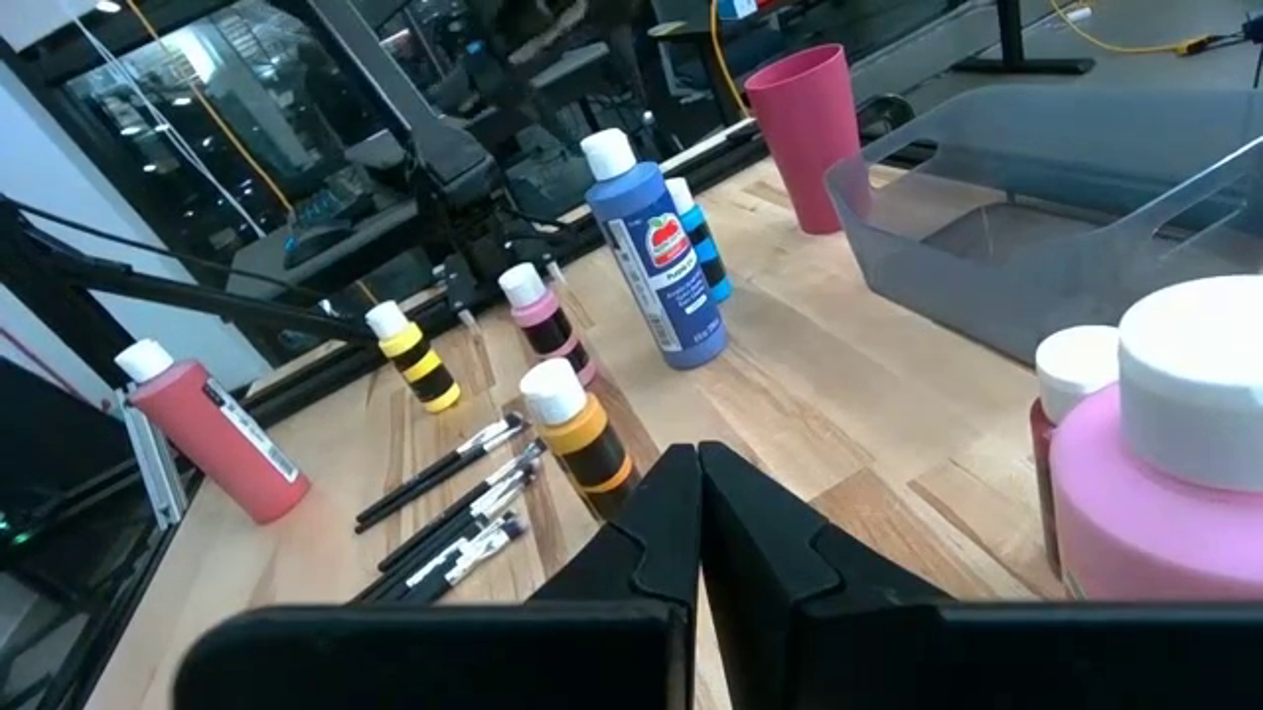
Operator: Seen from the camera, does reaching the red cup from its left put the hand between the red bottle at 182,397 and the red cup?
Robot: yes
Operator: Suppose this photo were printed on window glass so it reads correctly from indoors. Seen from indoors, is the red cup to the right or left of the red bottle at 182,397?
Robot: right
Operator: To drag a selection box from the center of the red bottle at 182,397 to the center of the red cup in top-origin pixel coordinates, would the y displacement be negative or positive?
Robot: negative
